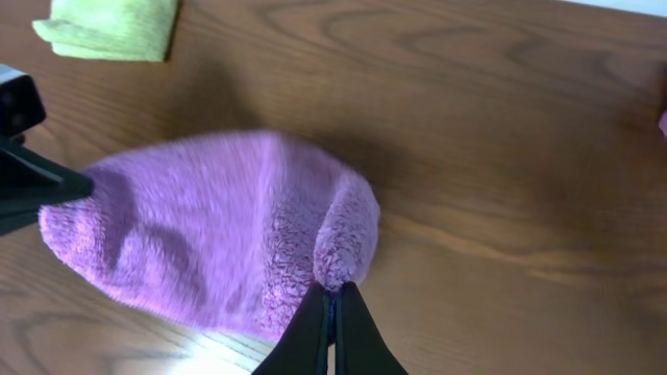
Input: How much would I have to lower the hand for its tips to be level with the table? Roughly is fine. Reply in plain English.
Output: I'd estimate 11 inches.
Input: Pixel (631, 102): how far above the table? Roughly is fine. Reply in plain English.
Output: Its height is 0 inches.
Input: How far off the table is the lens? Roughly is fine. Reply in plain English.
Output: It's 15 inches up.
